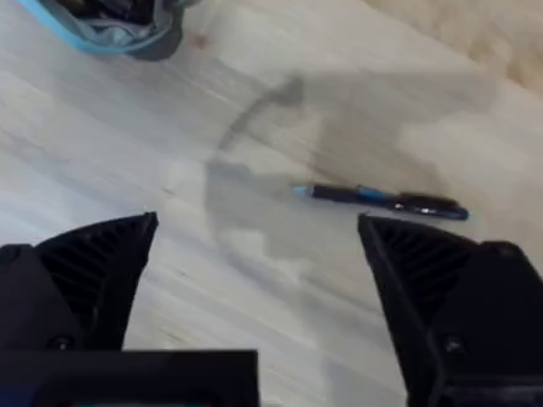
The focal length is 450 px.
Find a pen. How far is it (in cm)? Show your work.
Position in the image: (404, 202)
Opposite edges: (295, 186), (466, 211)
Apparent span = √((466 - 295)² + (211 - 186)²) = 173 px
Actual span ≈ 14.0 cm
Distance = focal length · actual span / apparent span = 450 · 14.0 / 173 = 36.4 cm
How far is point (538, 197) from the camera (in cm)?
37.1
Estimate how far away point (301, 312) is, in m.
0.407
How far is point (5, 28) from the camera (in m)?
0.376
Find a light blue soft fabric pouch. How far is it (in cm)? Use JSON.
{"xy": [105, 36], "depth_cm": 31.2}
